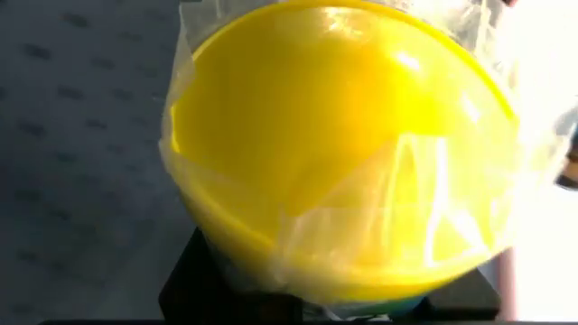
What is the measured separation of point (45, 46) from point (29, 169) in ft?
0.208

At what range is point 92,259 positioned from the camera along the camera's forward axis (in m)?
0.216

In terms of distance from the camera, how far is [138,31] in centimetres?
19.1

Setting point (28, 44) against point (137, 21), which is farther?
point (137, 21)

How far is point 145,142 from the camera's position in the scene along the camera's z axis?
230 mm

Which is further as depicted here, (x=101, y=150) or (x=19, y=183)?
(x=101, y=150)

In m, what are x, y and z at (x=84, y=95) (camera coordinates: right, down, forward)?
(-0.116, -0.043, 0.170)

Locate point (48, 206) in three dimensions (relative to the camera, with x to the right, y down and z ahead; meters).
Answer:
(-0.139, 0.021, 0.173)

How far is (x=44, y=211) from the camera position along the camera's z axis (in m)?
0.172

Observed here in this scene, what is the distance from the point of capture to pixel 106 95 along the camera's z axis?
184 mm

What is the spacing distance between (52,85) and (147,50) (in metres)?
0.069

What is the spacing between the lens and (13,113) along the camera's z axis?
0.140 m

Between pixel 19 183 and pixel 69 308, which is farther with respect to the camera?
pixel 69 308

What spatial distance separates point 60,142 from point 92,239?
0.263ft

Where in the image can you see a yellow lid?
(343, 143)

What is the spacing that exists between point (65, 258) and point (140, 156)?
0.083 m

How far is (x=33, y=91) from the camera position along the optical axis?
0.474 feet

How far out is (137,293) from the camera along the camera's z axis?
232 mm
